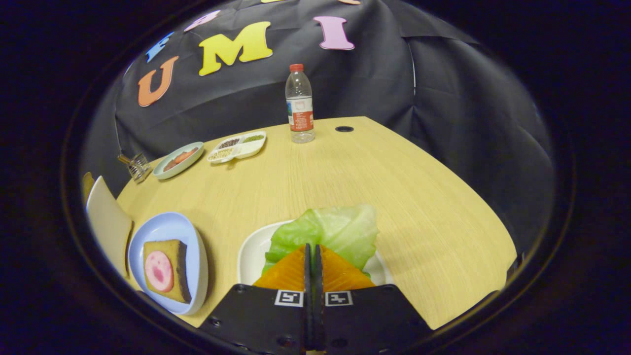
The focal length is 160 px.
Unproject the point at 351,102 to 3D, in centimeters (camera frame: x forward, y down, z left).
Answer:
(66.9, -43.4, -15.0)

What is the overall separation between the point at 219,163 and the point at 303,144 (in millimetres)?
232

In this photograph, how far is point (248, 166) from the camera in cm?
32.3

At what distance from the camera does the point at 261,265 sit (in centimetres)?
14.1

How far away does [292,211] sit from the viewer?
21.3cm

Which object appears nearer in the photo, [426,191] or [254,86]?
[426,191]

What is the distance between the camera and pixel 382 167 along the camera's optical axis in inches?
11.62

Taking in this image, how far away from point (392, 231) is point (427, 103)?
762mm

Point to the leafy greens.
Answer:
(330,231)

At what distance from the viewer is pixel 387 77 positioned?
21.82 inches

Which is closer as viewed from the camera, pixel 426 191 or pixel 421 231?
pixel 421 231

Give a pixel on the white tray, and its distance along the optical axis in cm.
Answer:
(251, 256), 14.8 cm

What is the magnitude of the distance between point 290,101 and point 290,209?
27.9 centimetres

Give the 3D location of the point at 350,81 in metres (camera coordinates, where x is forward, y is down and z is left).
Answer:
(0.594, -0.533, -0.141)

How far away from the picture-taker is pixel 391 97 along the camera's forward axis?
0.628m

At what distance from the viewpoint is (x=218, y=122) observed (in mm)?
571

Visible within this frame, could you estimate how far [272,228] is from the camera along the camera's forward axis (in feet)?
0.588

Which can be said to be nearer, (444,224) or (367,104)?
(444,224)

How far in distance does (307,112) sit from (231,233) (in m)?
0.327
